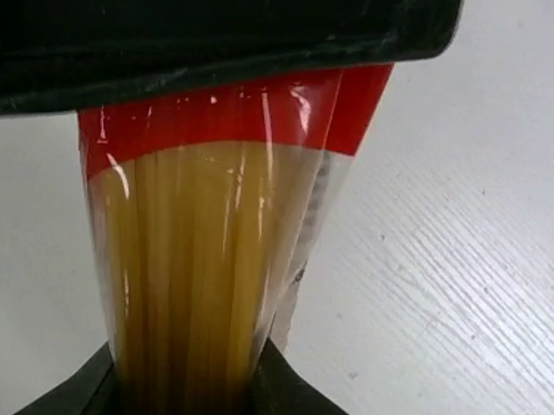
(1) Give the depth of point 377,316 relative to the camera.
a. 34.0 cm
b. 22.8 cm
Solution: a. 34.0 cm
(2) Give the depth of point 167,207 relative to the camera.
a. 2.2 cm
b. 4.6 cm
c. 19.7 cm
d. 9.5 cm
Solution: d. 9.5 cm
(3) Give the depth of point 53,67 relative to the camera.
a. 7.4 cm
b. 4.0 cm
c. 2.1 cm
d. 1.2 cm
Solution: a. 7.4 cm
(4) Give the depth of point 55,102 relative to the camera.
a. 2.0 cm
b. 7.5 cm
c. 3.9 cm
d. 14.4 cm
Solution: b. 7.5 cm
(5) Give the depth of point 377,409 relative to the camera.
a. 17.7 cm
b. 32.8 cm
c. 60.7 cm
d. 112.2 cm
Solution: b. 32.8 cm
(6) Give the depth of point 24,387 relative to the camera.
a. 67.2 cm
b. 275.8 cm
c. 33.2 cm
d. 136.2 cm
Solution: c. 33.2 cm
